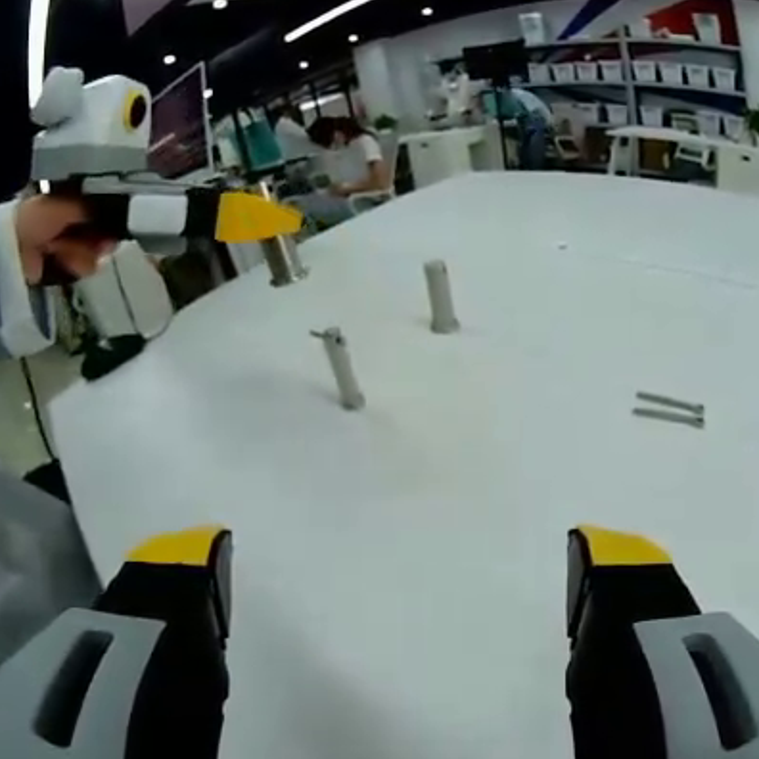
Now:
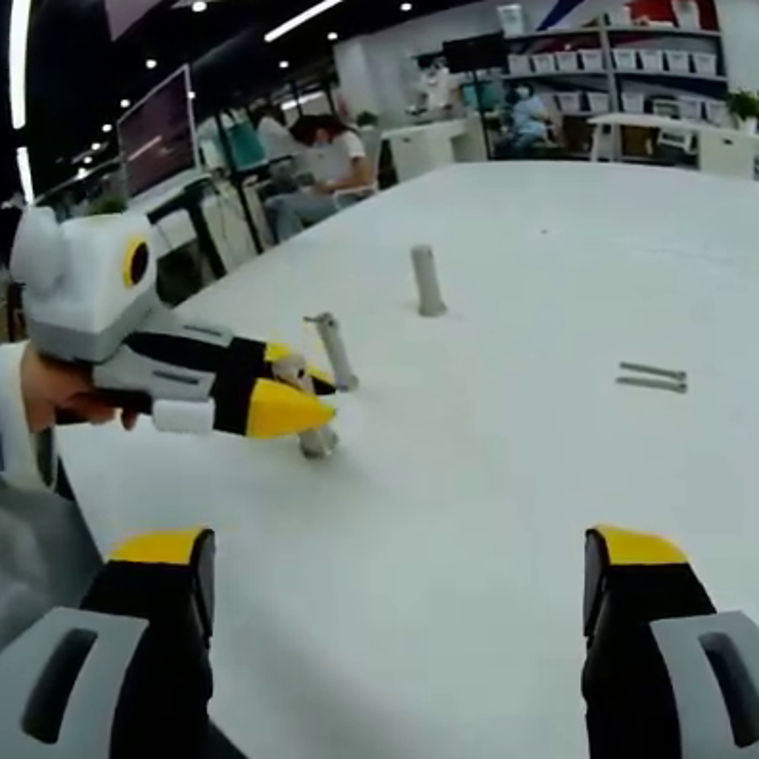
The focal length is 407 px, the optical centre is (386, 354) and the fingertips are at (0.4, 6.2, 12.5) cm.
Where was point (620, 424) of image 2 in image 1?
[631, 453]
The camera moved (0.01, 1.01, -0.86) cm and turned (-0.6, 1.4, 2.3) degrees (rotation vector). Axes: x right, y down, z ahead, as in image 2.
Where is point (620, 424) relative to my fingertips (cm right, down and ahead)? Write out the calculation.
Same point in image 1: (631, 453)
Lens distortion: too large to triangulate
Estimated depth ≈ 21.9 cm
Right of the camera ≈ 14.5 cm
Down from the camera ≈ 4.3 cm
Offset = (right, down, depth) - fingertips = (14.5, 4.3, 21.9) - (0.4, 6.2, 12.5) = (14.1, -1.9, 9.4) cm
Between the fingers? no
